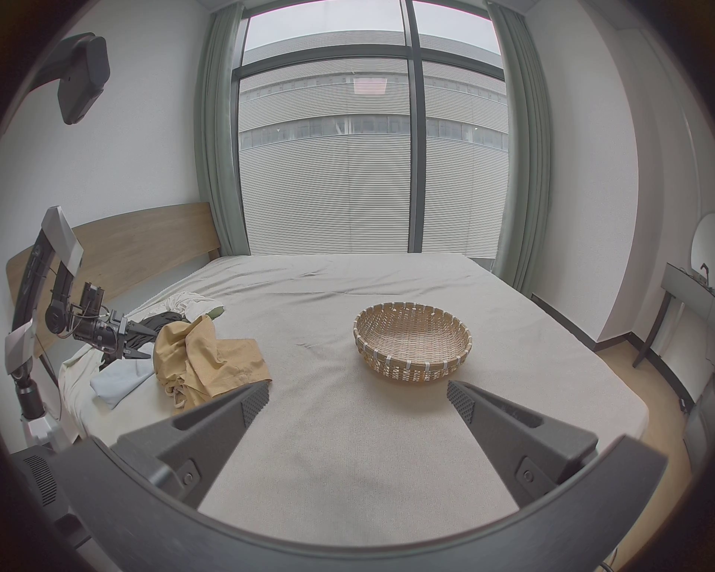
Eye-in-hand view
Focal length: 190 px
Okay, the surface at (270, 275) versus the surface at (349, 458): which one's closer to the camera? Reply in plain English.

The surface at (349, 458) is closer to the camera.

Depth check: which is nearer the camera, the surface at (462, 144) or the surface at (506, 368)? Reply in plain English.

The surface at (506, 368), I think.

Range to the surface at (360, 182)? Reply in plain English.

133.9 cm.

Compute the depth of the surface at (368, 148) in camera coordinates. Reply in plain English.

Roughly 123.8 cm from the viewpoint.

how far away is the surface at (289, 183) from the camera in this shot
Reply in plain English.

It's 134.2 cm away.

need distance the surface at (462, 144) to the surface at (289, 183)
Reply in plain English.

Straight line: 133.8 cm.

